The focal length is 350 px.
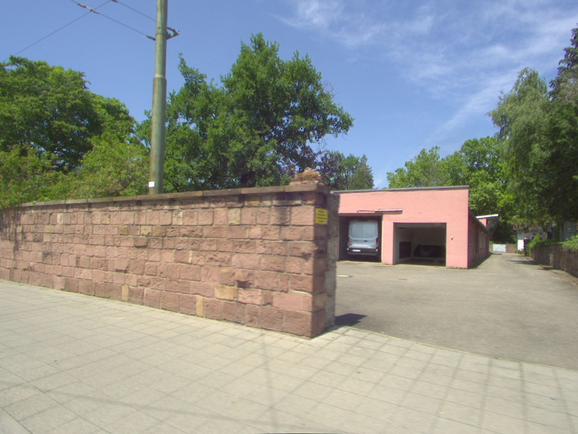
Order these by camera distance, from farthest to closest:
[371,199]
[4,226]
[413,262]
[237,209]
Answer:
[413,262] > [371,199] > [4,226] > [237,209]

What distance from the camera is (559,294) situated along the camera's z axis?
32.1ft

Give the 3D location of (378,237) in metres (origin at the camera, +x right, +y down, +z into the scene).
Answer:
(5.31, 1.15, 20.98)

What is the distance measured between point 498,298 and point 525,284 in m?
5.03

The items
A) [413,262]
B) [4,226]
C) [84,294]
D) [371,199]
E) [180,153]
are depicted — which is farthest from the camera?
[180,153]

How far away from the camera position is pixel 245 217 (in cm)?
530

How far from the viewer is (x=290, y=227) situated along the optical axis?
16.0 feet

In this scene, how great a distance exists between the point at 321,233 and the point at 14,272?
8.91 m

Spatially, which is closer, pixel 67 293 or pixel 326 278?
pixel 326 278

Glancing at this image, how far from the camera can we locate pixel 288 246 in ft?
15.9

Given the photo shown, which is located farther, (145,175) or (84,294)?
(145,175)

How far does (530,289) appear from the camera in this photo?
10.9 m

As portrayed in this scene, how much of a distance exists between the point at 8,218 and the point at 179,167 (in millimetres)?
16495

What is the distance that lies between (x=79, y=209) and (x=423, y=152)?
252 feet

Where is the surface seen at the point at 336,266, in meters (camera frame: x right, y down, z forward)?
(0.71, 0.71, 5.30)

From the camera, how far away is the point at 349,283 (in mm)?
11093

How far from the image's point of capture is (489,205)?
71.5 meters

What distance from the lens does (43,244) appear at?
862 centimetres

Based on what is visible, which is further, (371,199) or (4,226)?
(371,199)

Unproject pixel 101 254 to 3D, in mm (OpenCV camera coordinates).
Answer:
(-3812, 734, 7285)

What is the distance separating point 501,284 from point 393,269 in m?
5.47

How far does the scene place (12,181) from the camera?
10005mm

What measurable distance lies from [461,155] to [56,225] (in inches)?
3119
